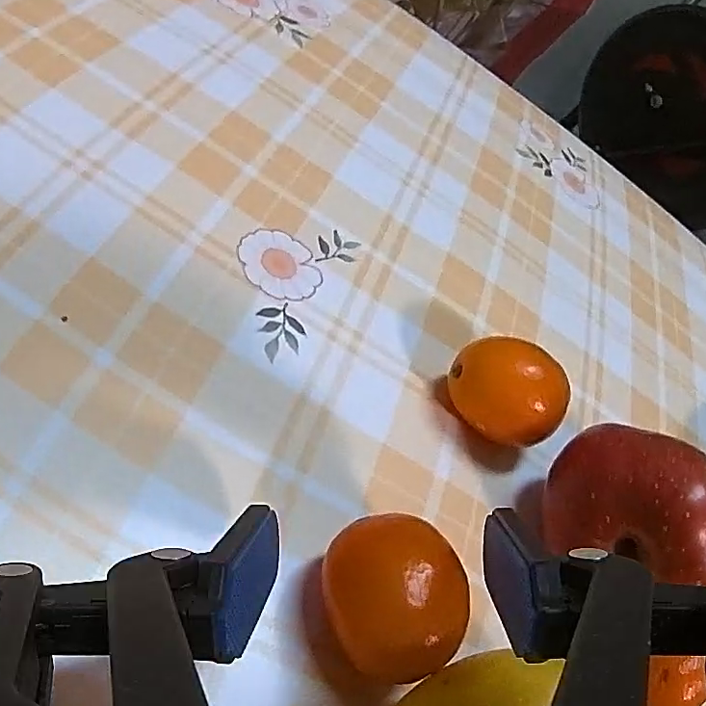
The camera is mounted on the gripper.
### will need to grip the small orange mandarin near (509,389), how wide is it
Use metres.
~0.04 m

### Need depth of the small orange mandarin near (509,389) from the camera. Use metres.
~0.23 m

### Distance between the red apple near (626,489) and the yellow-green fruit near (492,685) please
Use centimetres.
~8 cm

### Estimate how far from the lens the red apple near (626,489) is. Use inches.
~8 in

